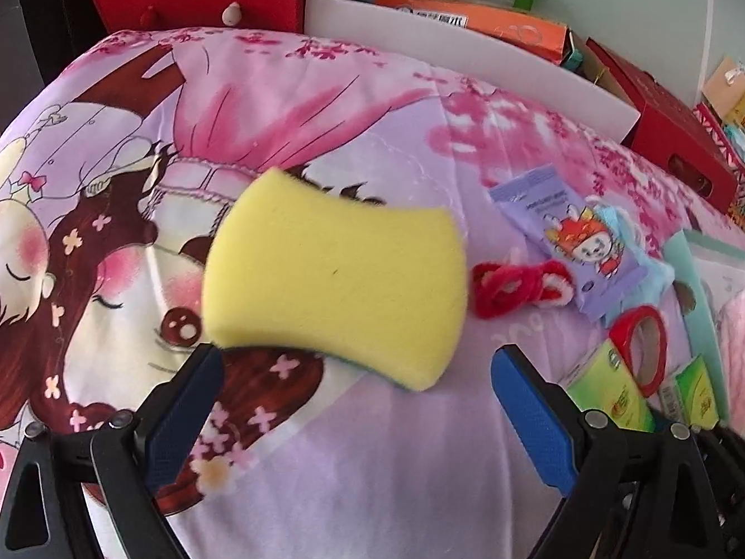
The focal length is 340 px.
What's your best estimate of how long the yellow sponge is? End to end, the yellow sponge spans about 99 mm.
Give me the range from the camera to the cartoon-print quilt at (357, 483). The cartoon-print quilt lies at roughly 109 mm from the camera.
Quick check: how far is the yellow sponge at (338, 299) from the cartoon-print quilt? distance from the yellow sponge to the cartoon-print quilt is roughly 72 mm
